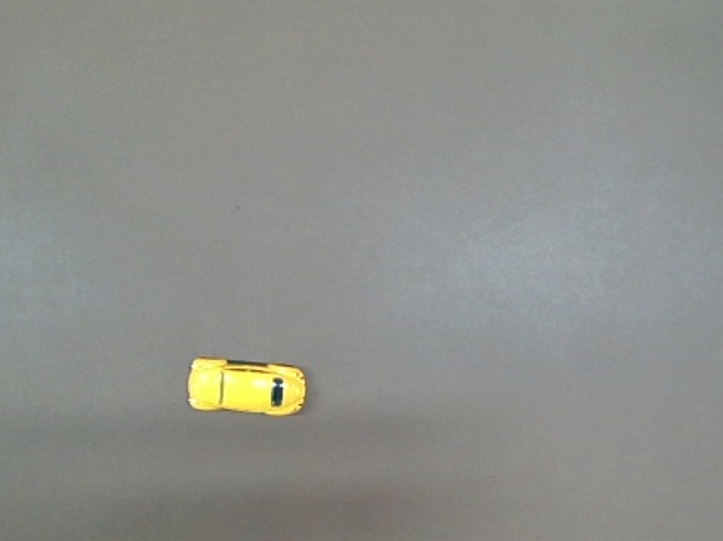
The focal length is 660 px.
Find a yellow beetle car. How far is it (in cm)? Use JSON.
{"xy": [271, 389], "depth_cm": 57.8}
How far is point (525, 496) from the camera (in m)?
0.617
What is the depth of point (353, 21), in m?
0.593
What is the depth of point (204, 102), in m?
0.598
